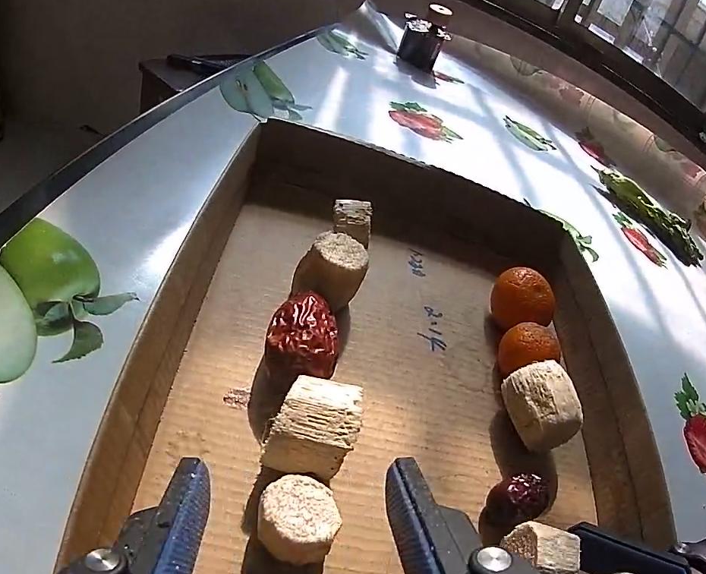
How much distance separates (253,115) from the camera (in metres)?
0.312

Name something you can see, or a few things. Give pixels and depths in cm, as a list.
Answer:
- red date (302,333): 16.0 cm
- small beige block (543,547): 12.6 cm
- smaller date (516,494): 14.8 cm
- large beige block (540,405): 17.0 cm
- dark jar (423,37): 58.1 cm
- shallow cardboard tray (165,321): 14.2 cm

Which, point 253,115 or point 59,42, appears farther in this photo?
point 59,42

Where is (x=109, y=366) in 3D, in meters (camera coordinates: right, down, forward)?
(-0.089, 0.028, 0.153)

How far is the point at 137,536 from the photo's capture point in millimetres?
78

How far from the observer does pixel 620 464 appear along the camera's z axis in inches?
7.03

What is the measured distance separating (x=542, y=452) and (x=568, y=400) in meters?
0.025

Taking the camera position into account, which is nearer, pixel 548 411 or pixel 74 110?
pixel 548 411

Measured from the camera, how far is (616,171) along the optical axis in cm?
61.5

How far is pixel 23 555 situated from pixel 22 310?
9.2cm

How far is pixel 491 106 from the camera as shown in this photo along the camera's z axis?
58.1 cm

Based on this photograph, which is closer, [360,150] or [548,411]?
[548,411]

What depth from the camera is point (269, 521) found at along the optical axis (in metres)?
0.111

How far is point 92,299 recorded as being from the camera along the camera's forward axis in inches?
6.60

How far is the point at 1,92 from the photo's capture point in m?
1.403

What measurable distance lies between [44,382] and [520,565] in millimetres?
156

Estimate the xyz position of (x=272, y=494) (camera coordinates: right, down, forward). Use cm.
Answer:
(-2.1, 5.6, 11.7)

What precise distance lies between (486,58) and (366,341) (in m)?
0.637
